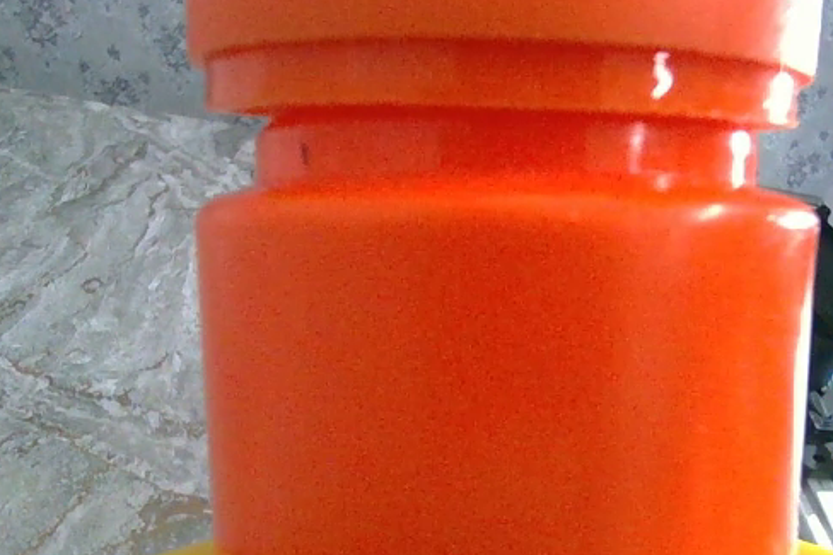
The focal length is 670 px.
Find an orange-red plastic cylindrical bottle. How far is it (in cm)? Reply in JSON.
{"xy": [504, 408], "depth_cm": 4.7}
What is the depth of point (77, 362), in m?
0.384
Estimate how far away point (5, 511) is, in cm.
31.4
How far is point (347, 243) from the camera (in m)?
0.047
